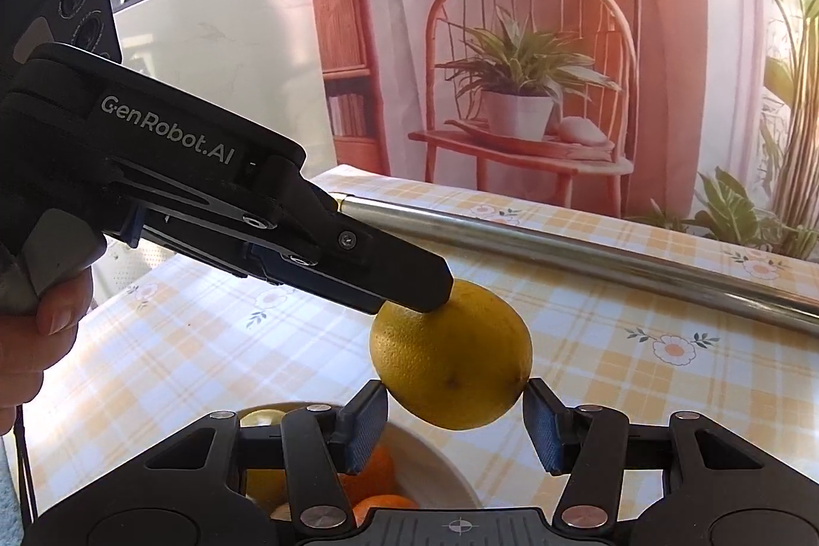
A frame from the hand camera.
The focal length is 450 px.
farther one between the yellow plaid cloth @ (193, 340) and the lemon @ (457, 365) ... the yellow plaid cloth
the lemon @ (457, 365) real width ... 4.7 cm
